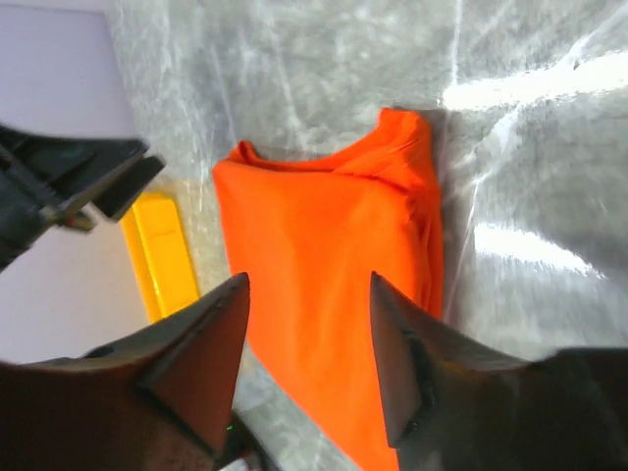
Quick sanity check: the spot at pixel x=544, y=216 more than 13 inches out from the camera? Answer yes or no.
No.

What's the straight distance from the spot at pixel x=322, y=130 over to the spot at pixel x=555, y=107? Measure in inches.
5.5

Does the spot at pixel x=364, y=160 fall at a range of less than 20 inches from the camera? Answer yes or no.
Yes.

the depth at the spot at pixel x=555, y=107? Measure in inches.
5.1

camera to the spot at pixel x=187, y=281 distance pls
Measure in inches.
25.2

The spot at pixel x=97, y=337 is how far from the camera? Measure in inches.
31.3

